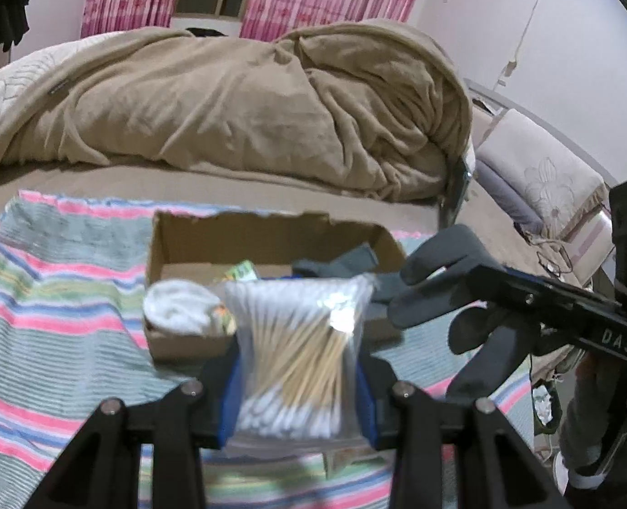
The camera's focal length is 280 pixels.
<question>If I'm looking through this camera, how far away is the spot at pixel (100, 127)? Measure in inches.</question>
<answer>12.9</answer>
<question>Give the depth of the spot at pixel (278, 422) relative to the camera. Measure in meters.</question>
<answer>0.084</answer>
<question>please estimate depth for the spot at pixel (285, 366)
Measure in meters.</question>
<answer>0.094</answer>
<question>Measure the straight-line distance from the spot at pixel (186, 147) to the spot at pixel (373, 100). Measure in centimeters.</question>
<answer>36.8</answer>
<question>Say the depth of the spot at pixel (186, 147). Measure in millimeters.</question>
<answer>412</answer>
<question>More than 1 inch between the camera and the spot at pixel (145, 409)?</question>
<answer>Yes.</answer>
